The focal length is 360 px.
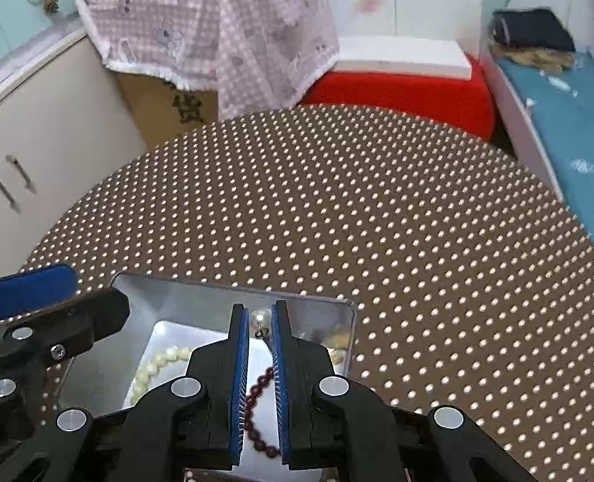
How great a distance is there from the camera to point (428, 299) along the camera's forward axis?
25.0cm

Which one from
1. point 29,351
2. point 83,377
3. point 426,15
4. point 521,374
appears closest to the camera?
point 29,351

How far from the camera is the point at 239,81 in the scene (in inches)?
33.07

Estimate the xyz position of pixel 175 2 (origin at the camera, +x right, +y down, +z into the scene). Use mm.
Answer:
(-284, -588, 721)

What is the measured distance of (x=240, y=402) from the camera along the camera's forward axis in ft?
0.267

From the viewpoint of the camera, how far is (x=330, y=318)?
0.193 m

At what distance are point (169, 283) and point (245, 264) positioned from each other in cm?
9.1

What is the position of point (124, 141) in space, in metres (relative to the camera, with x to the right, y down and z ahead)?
(-0.564, -0.330, 1.079)

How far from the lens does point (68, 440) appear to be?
0.055 m

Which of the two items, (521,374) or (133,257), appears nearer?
(521,374)

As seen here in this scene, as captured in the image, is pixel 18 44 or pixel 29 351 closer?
pixel 29 351

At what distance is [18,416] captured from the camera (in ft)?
0.195

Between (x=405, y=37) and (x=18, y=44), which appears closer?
(x=18, y=44)

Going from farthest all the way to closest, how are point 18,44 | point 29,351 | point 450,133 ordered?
point 18,44 > point 450,133 > point 29,351

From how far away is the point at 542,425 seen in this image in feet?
0.574

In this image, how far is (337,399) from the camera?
0.077m

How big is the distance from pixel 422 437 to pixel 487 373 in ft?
0.568

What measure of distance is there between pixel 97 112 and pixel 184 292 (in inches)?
38.86

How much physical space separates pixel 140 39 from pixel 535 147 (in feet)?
3.740

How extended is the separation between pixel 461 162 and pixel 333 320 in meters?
0.236

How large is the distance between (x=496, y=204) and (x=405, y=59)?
1.137 m

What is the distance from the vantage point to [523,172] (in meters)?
0.315

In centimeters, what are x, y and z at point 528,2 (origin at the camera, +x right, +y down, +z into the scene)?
(100.4, -96.2, 104.7)
